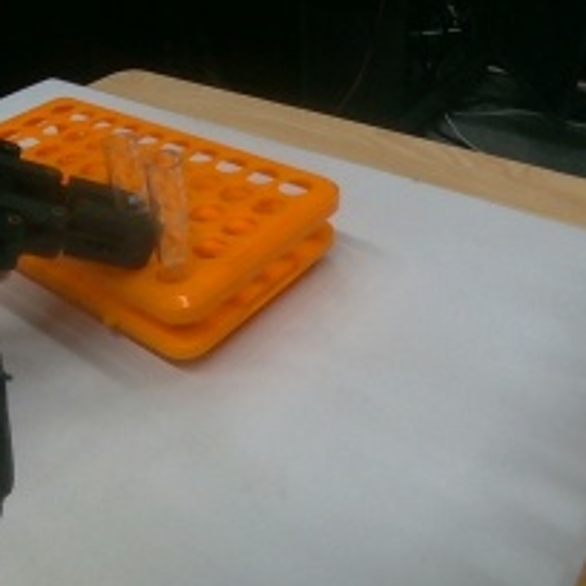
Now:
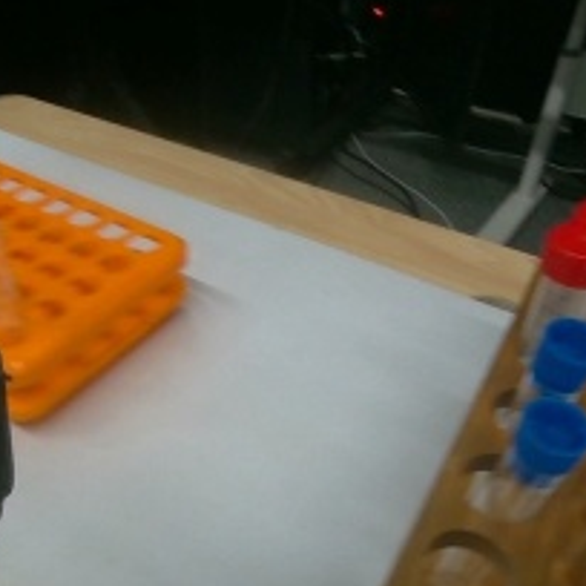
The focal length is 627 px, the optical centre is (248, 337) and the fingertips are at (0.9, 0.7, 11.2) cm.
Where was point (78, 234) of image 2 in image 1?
[226, 180]
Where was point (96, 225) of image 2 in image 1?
[240, 173]
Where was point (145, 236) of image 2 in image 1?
[290, 183]
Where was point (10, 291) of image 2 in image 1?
[172, 229]
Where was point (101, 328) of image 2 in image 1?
[257, 271]
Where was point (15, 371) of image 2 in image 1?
[178, 309]
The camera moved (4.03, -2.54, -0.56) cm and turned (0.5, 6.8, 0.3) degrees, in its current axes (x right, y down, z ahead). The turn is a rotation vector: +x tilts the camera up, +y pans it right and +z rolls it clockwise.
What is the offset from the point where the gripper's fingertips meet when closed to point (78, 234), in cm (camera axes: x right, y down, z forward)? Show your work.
Same point in image 1: (226, 180)
Lens distortion: small
With the camera's turn undone = (226, 180) rotated by (-0.5, -6.8, -0.3) degrees = (150, 184)
Shift in x = 150 − 78 = 72 px
Pixels from centre = 150 − 248 = -98 px
Depth = (focal length × move right − pixels from centre × move ahead) / shift = (627 × 4.03 − (-98) × (-0.56)) / 72 = (2526.81 − 54.88) / 72 = 2471.93 / 72 = 34.3 cm
Right of the camera = (x − centre x) × depth / focal length = (78 − 248) × 34.3 / 627 = -9.3 cm
Down from the camera = (y − centre y) × depth / focal length = (234 − 337) × 34.3 / 627 = -5.6 cm
From the fingertips = (right, down, depth) − fingertips = (-9.3, -5.6, 34.3) − (0.9, 0.7, 11.2) = (-10.2, -6.3, 23.1) cm
Is that point where the fingertips would close? no
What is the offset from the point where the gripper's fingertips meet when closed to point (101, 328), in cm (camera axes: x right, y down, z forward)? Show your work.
Same point in image 1: (257, 271)
Lens distortion: small
With the camera's turn undone = (257, 271) rotated by (-0.5, -6.8, -0.3) degrees = (182, 276)
Shift in x = 182 − 101 = 81 px
Pixels from centre = 182 − 248 = -66 px
Depth = (focal length × move right − pixels from centre × move ahead) / shift = (627 × 4.03 − (-66) × (-0.56)) / 81 = (2526.81 − 36.96) / 81 = 2489.85 / 81 = 30.7 cm
Right of the camera = (x − centre x) × depth / focal length = (101 − 248) × 30.7 / 627 = -7.2 cm
Down from the camera = (y − centre y) × depth / focal length = (328 − 337) × 30.7 / 627 = -0.4 cm
From the fingertips = (right, down, depth) − fingertips = (-7.2, -0.4, 30.7) − (0.9, 0.7, 11.2) = (-8.1, -1.1, 19.5) cm
Is that point where the fingertips would close? no
